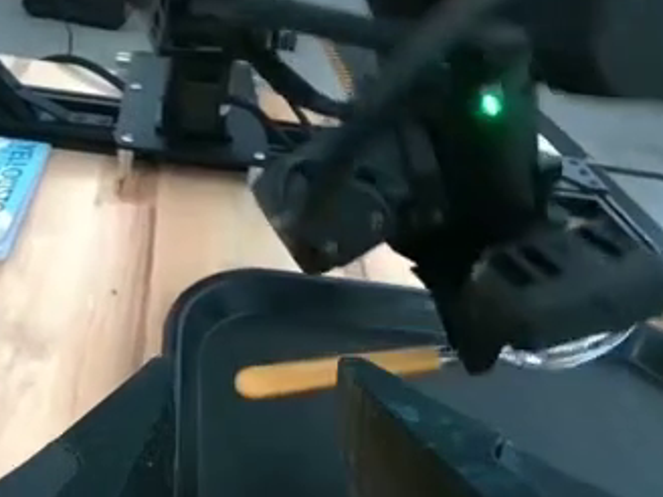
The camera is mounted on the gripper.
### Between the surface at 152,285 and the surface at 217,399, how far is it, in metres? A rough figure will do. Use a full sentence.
The surface at 217,399 and the surface at 152,285 are 0.10m apart.

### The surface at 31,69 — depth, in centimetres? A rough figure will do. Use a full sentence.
From where the picture was taken, the surface at 31,69 is about 60cm away.

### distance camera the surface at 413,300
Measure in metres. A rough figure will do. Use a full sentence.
The surface at 413,300 is at a depth of 0.44m.

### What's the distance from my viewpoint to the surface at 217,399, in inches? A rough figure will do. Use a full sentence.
The surface at 217,399 has a depth from the camera of 13in.

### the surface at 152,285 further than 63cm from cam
No

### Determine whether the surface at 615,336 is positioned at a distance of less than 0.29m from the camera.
Yes

